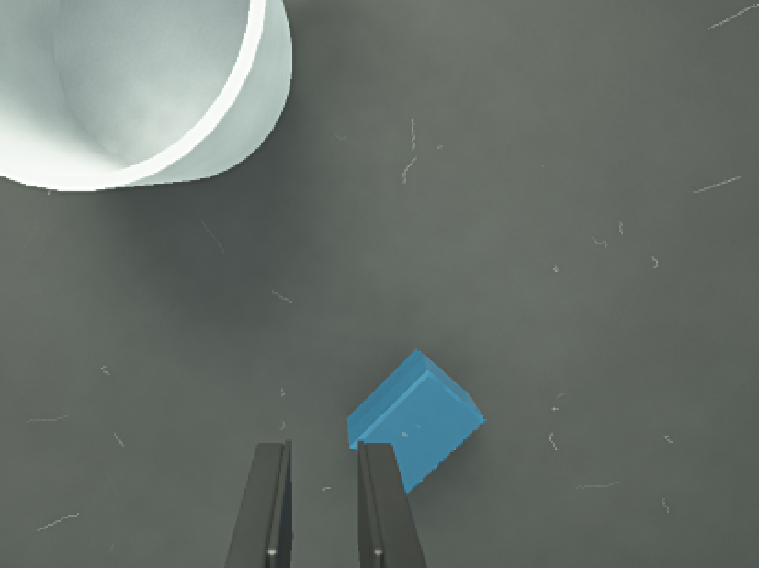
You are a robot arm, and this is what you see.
Prompt: how far is the spot at pixel (261,434) off the gripper centerline, left or right in inches? No need to be exact.
Response: Left: 1 inch.

Prompt: How much more must the gripper move forward for its fingers to be level with the block in inches? No need to be exact.
Response: 3 inches.

Prompt: how much left or right till im lined up with the spot at pixel (594,57)
In inches, please. No need to be exact.
Response: Right: 4 inches.

